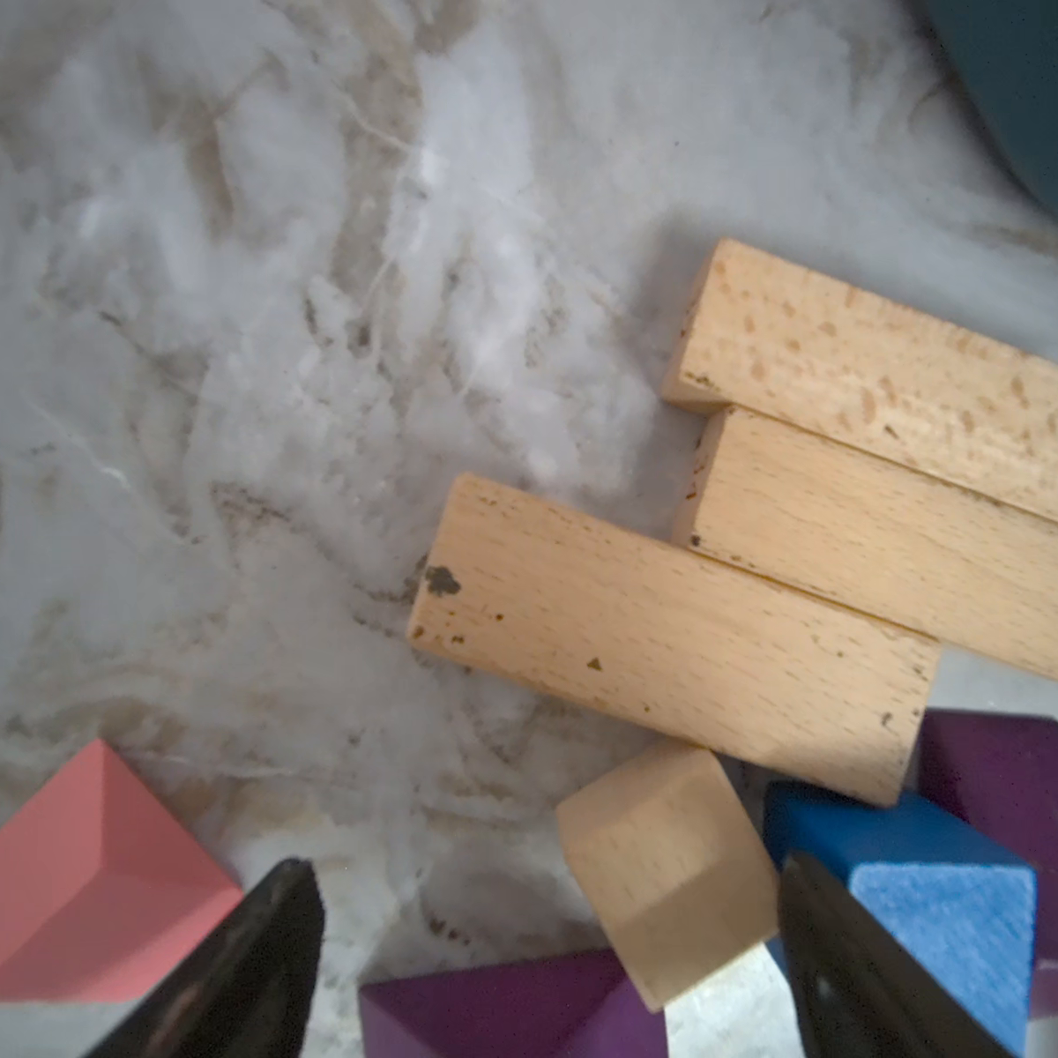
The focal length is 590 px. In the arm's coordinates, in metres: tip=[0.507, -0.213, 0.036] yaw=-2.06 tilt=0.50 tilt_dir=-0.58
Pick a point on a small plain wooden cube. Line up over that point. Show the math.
Small plain wooden cube: at (668, 868)
Spot straight below the gripper: (547, 841)
Error right in the image ≈ 0.017 m
Error up in the image ≈ 0.004 m
Image right, in the arm's axes = (cos(yaw), sin(yaw)) = (cos(-2.06), sin(-2.06)) = (-0.470, -0.883)
Image up, in the arm's axes = (-sin(yaw), cos(yaw)) = (0.883, -0.470)
Move = error right × image right + error up × image up = 0.017 × (-0.470, -0.883) + 0.004 × (0.883, -0.470) = (-0.004, -0.017) m
Goal = tip + move = (0.507, -0.213) + (-0.004, -0.017) = (0.503, -0.230) m
Distance to move = √((-0.004)² + (-0.017)²) = 0.017 m
Lined up to begin with (within 0.02 m)? 0.017 < 0.02, so yes
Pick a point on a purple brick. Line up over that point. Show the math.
Purple brick: at (511, 1008)
Spot straight below the gripper: (547, 841)
Error right in the image ≈ -0.007 m
Error up in the image ≈ -0.022 m
Image right, in the arm's axes = (cos(yaw), sin(yaw)) = (cos(-2.06), sin(-2.06)) = (-0.470, -0.883)
Image up, in the arm's axes = (-sin(yaw), cos(yaw)) = (0.883, -0.470)
Move = error right × image right + error up × image up = -0.007 × (-0.470, -0.883) + (-0.022) × (0.883, -0.470) = (-0.016, 0.017) m
Goal = tip + move = (0.507, -0.213) + (-0.016, 0.017) = (0.491, -0.196) m
Distance to move = √((-0.016)² + 0.017²) = 0.023 m
Lined up to begin with (within 0.02 m)? 0.023 ≥ 0.02, so no
